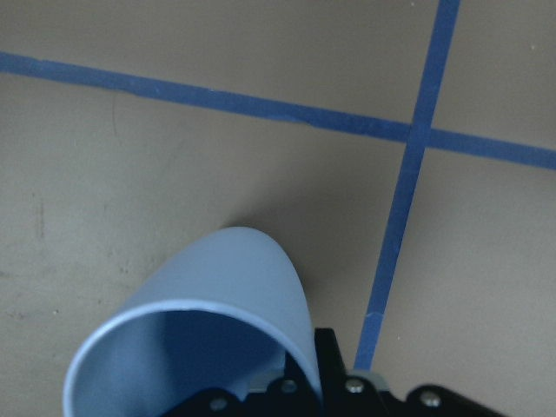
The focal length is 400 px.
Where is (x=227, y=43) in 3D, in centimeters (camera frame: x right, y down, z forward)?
(-2.6, -8.1, 19.9)

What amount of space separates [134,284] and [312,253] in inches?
4.05

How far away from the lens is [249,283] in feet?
0.451

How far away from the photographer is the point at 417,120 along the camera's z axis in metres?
0.204

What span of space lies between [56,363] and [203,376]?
12.3cm

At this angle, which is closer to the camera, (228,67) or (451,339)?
(228,67)

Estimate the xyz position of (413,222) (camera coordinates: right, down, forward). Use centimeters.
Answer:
(7.1, 0.8, 21.6)

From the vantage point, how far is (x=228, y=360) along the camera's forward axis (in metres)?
0.187

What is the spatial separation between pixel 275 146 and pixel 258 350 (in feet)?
0.332

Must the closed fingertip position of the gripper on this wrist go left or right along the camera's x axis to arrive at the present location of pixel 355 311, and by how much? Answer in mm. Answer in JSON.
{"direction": "right", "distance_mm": 31}

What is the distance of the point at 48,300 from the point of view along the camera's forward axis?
0.235 m

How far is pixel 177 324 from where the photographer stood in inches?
7.16

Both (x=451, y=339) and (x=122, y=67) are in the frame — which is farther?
(x=451, y=339)

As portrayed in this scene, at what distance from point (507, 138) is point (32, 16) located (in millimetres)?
246

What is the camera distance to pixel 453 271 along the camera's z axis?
0.726 feet

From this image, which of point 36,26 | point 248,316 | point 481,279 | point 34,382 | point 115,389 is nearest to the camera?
point 248,316

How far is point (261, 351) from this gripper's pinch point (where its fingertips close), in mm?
37

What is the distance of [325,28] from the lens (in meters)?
0.195

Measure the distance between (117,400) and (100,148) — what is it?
0.418ft

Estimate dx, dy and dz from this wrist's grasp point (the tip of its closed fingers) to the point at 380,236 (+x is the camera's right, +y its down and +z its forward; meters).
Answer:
(0.043, -0.042, 0.058)

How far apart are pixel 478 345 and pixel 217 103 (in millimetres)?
198

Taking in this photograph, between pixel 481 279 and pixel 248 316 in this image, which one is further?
pixel 481 279

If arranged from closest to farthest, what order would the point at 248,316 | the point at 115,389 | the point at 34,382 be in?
the point at 248,316
the point at 115,389
the point at 34,382

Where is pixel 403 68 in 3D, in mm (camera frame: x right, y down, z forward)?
(61, -69, 198)

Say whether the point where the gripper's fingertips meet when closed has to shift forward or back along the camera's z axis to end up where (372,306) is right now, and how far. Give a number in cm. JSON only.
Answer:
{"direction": "forward", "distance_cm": 6.8}

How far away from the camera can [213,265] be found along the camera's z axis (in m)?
0.145

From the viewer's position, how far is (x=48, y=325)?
0.783ft
